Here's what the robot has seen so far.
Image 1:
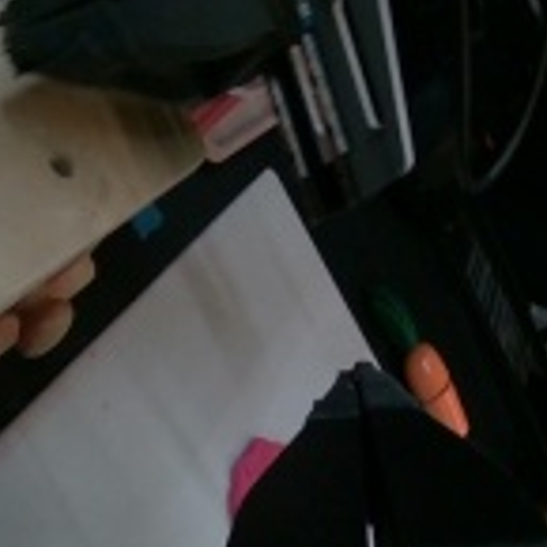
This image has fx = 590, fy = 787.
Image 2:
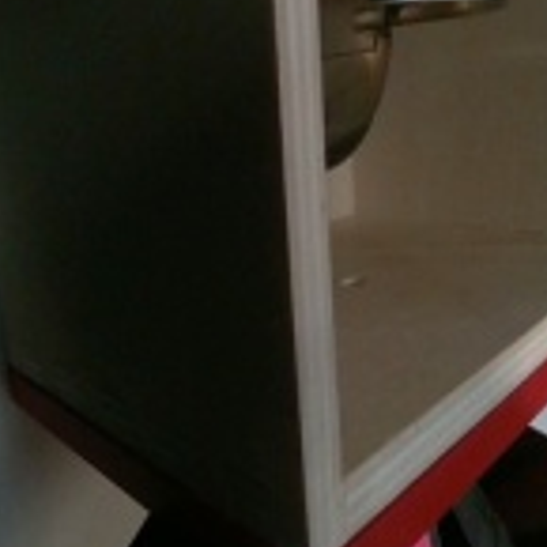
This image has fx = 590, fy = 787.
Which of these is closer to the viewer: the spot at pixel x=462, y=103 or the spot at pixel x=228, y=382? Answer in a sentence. Between the spot at pixel x=462, y=103 and the spot at pixel x=228, y=382, the one closer to the camera is the spot at pixel x=228, y=382.
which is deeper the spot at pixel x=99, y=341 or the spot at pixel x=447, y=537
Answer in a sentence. Of the spot at pixel x=99, y=341 and the spot at pixel x=447, y=537, the more remote from the camera is the spot at pixel x=447, y=537.
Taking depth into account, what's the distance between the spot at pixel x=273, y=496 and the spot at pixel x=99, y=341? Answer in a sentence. A string stretched from the spot at pixel x=273, y=496 to the spot at pixel x=99, y=341 would measure 0.037 metres.
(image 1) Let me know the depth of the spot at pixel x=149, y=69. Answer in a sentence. The scene depth at the spot at pixel x=149, y=69 is 0.162 metres.
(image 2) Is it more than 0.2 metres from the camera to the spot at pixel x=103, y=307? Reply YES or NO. NO
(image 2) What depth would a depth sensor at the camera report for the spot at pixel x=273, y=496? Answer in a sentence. By my estimate, the spot at pixel x=273, y=496 is 0.065 metres from the camera.
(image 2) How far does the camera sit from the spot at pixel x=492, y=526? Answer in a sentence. The range from the camera to the spot at pixel x=492, y=526 is 0.088 metres.
